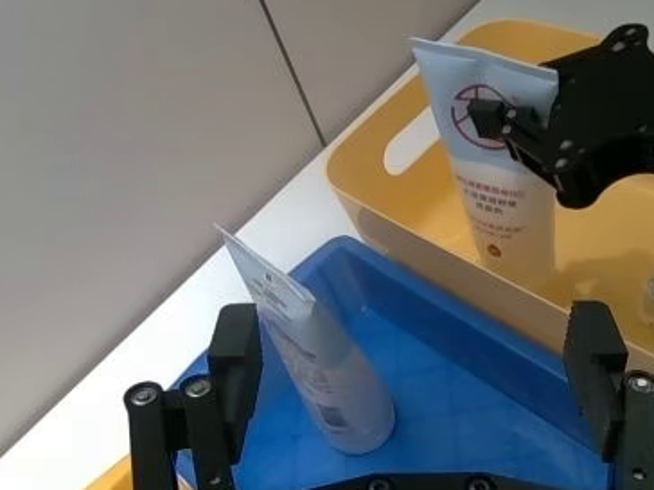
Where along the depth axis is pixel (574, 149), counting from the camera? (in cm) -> Around 27.1 cm
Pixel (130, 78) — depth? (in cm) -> Around 50.3 cm
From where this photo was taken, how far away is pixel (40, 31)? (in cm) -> Around 43.8 cm
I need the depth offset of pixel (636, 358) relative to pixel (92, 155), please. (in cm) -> Around -18.2 cm
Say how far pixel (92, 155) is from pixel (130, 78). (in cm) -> Around 6.0 cm
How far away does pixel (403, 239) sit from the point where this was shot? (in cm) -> Around 42.5 cm
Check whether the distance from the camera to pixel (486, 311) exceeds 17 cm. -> Yep
